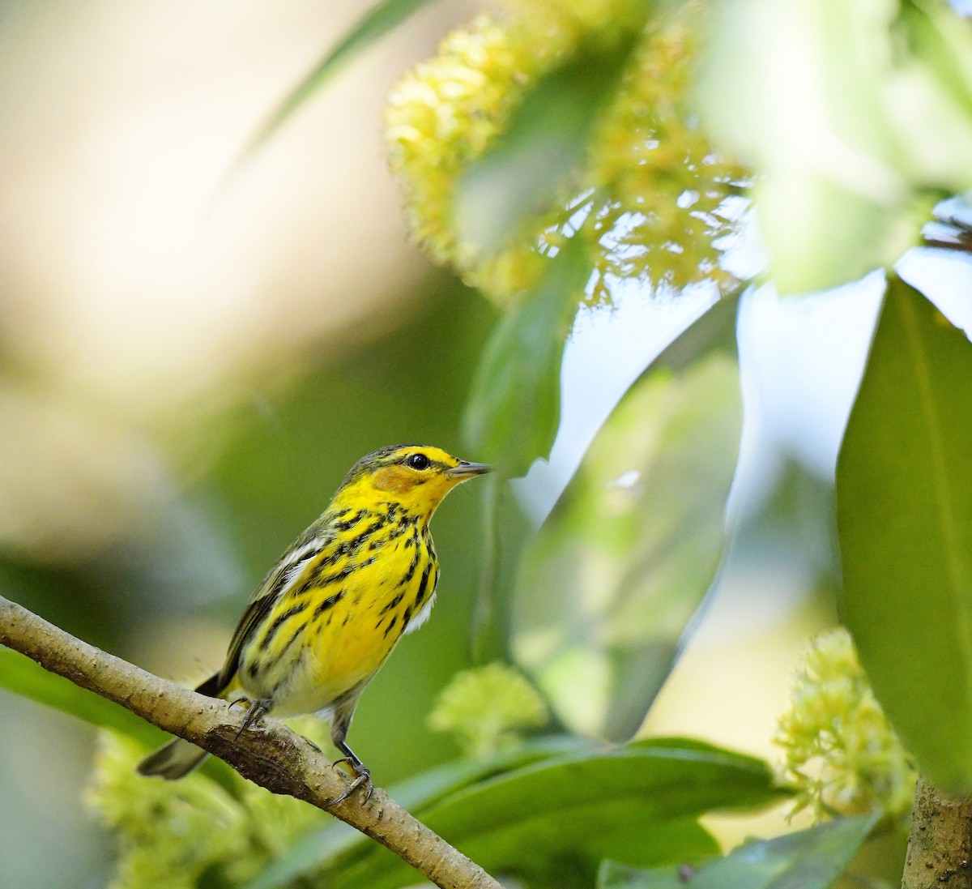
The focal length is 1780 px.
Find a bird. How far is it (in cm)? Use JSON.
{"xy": [336, 602], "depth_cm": 45.9}
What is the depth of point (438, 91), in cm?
37.0
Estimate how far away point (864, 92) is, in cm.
29.0
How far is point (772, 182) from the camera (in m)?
0.283
